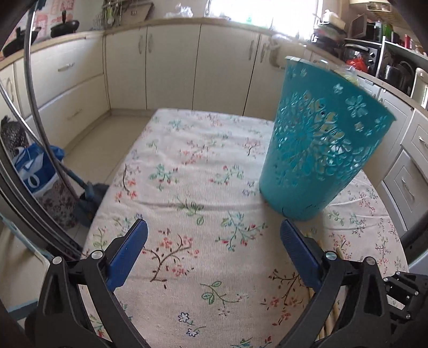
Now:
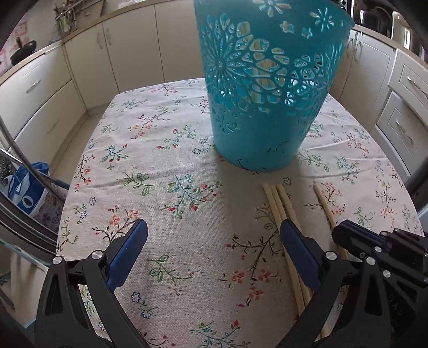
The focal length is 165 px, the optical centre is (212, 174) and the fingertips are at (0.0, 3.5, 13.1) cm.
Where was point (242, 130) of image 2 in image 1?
[296, 187]
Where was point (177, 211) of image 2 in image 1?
[230, 245]
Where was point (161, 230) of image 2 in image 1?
[215, 259]
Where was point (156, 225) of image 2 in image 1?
[210, 254]
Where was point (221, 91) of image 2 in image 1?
[292, 154]
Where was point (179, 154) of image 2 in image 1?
[231, 192]
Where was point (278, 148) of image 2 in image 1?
[317, 205]
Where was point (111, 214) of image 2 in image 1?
[162, 236]
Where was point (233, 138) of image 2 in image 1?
[285, 190]
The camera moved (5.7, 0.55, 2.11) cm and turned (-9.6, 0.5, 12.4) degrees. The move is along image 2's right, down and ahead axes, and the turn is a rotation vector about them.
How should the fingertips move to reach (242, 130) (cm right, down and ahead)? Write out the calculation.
Same point in image 1: (296, 187)
Lens distortion: too large to triangulate
Depth ≈ 12.6 cm
Right of the camera = (x − centre x) × depth ÷ focal length = (242 − 212) × 12.6 ÷ 165 = 2.3 cm
Down from the camera = (y − centre y) × depth ÷ focal length = (130 − 174) × 12.6 ÷ 165 = -3.4 cm
From the fingertips = (right, down, depth) − fingertips = (2.3, -3.4, 12.6) − (0.0, 3.5, 13.1) = (2.3, -6.9, -0.5) cm
If I closed now, would that point be between the fingertips? no
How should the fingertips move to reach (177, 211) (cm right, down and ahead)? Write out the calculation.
Same point in image 1: (230, 245)
Lens distortion: small
Corrected for the turn = (230, 245) rotated by (9.6, -0.5, -12.4) degrees = (239, 209)
Disparity in x = 239 − 177 = 62 px
Pixels from centre = 239 − 212 = 27 px
Depth = (focal length × move right − pixels from centre × move ahead) ÷ disparity = (165 × 5.7 − 27 × 2.11) ÷ 62 = (940.5 − 56.97) ÷ 62 = 883.53 ÷ 62 = 14.3 cm
Right of the camera ≈ -3.2 cm
Down from the camera ≈ 3.4 cm
From the fingertips = (right, down, depth) − fingertips = (-3.2, 3.4, 14.3) − (0.0, 3.5, 13.1) = (-3.2, -0.1, 1.2) cm
If I closed now, would that point be between the fingertips? maybe
